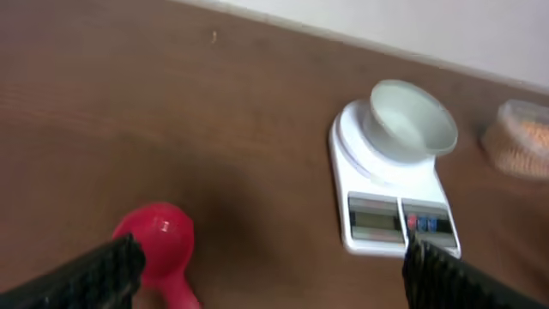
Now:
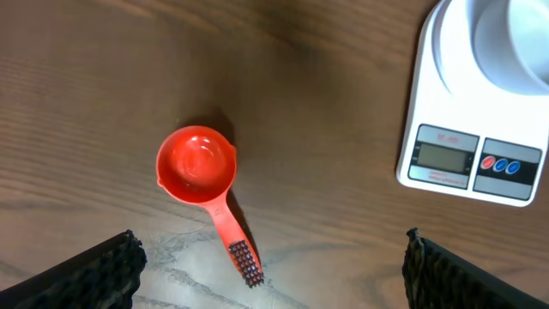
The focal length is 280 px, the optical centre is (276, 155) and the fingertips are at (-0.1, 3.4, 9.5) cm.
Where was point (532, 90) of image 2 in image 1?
[420, 158]
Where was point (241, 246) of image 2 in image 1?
out of view
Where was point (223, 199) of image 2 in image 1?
[180, 277]
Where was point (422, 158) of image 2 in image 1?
[358, 220]
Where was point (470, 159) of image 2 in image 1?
[397, 216]
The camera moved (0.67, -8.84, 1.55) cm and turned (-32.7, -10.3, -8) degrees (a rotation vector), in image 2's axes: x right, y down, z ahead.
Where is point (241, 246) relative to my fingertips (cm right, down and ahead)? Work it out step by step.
Same point in image 1: out of view, so can't triangulate
Depth ≈ 24.5 cm
Right of the camera = (x - centre x) * depth / focal length = (241 - 276) * 24.5 / 280 = -3.1 cm
Down from the camera = (y - centre y) * depth / focal length = (246 - 155) * 24.5 / 280 = 8.0 cm
From the fingertips = (right, down, depth) - fingertips = (-3.1, 8.0, 24.5) - (-0.1, 3.4, 9.5) = (-3.0, 4.6, 15.0) cm
Between the fingers? no
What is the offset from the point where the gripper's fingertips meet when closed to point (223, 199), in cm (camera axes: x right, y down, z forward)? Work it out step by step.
Same point in image 1: (180, 277)
Lens distortion: small
With the camera's turn undone = (180, 277) rotated by (32.7, 10.3, 8) degrees = (235, 99)
Parallax in y = 99 - 199 = -100 px
Pixels from centre = 99 - 155 = -56 px
Depth = (focal length * move down - pixels from centre * move ahead) / parallax = (280 * (-8.84) - (-56) * 1.55) / (-100) = (-2475.2 - (-86.8)) / (-100) = -2388.4 / (-100) = 23.9 cm
Right of the camera = (x - centre x) * depth / focal length = (223 - 276) * 23.9 / 280 = -4.5 cm
Down from the camera = (y - centre y) * depth / focal length = (199 - 155) * 23.9 / 280 = 3.8 cm
From the fingertips = (right, down, depth) - fingertips = (-4.5, 3.8, 23.9) - (-0.1, 3.4, 9.5) = (-4.4, 0.4, 14.4) cm
Between the fingers? no
